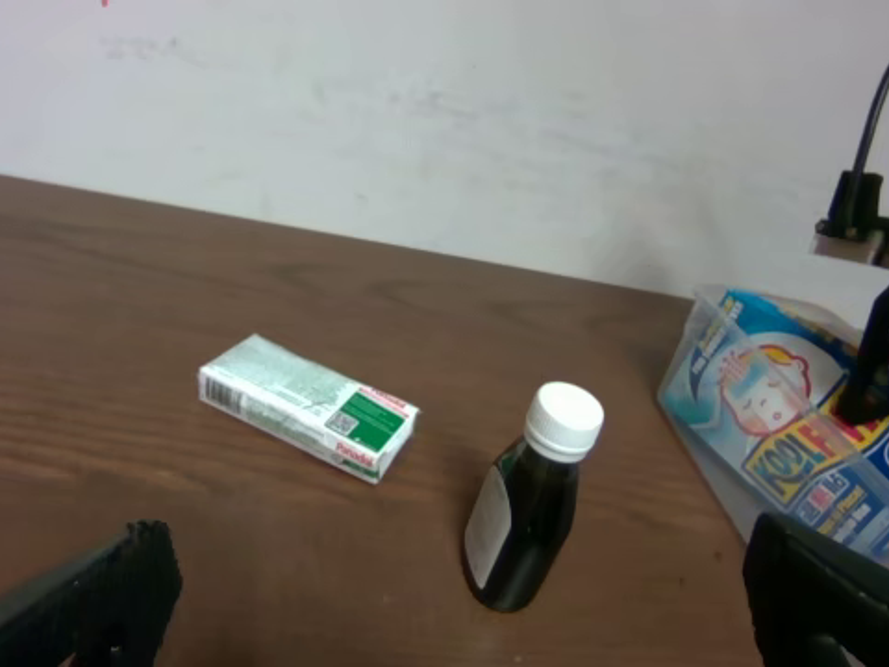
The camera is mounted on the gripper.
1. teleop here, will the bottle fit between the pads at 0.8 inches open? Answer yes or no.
No.
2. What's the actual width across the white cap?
1.1 inches.
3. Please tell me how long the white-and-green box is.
4.8 inches.
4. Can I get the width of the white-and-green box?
1.9 inches.
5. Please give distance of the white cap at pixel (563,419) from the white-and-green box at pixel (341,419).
5.5 inches.
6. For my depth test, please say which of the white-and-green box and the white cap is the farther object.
The white-and-green box.
